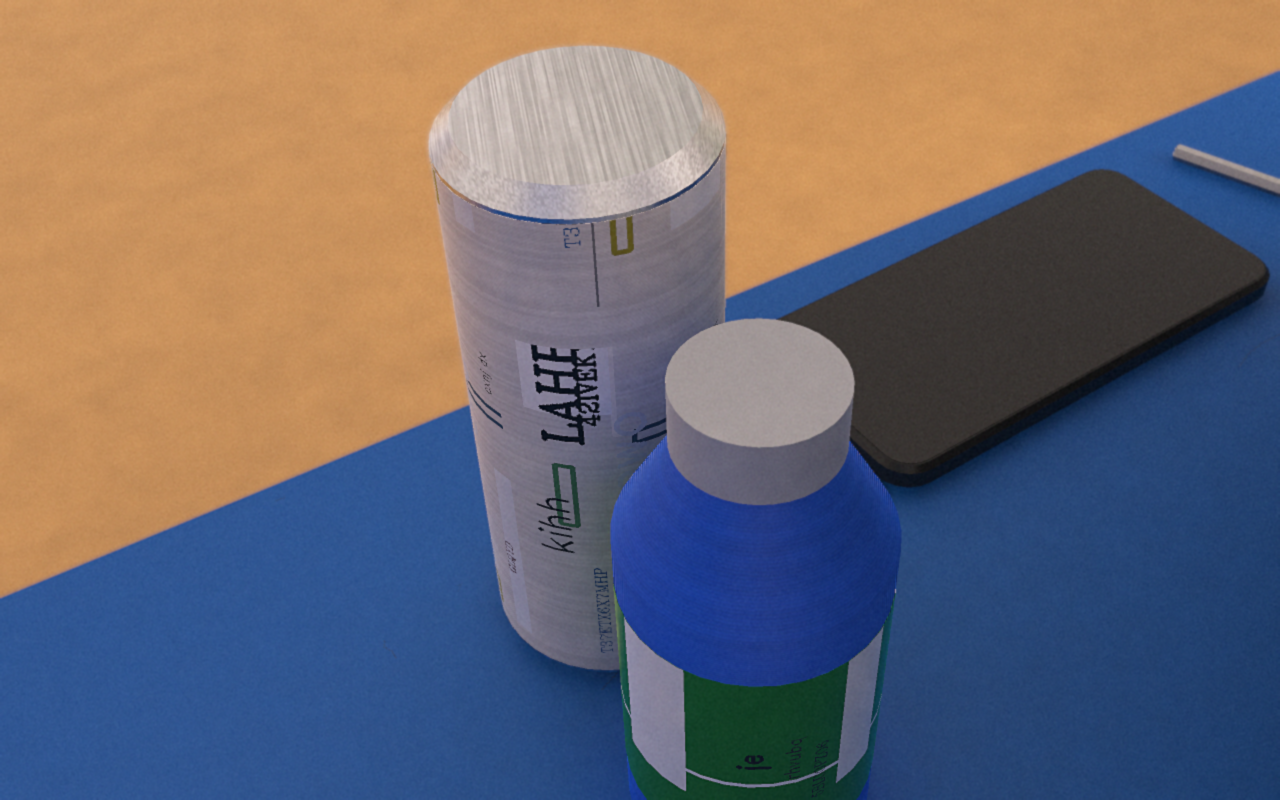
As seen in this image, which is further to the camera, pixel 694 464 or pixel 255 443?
pixel 255 443

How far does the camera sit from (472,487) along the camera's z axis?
0.373 metres

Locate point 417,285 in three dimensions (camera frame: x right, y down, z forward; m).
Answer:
(-0.221, -0.114, 1.432)

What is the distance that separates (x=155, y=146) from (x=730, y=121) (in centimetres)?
65.1

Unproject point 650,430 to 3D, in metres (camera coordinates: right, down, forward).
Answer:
(0.002, 0.006, 0.275)

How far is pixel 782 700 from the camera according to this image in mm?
246

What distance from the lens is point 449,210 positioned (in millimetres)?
251

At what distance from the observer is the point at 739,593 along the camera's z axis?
233 millimetres

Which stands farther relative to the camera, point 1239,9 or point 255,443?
point 1239,9

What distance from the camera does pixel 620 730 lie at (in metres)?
0.318

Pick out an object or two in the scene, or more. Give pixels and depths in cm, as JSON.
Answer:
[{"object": "bottle", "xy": [754, 577], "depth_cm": 23.2}, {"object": "can", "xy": [575, 305], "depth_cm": 25.0}]

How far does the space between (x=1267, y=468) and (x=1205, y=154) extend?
5.32 inches

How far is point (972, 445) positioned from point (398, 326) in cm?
107.1

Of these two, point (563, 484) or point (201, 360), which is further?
point (201, 360)

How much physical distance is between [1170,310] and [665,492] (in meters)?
0.221

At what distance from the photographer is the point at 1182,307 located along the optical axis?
1.317ft

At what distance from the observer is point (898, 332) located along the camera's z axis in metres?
0.398

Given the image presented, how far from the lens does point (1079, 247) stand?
0.422m
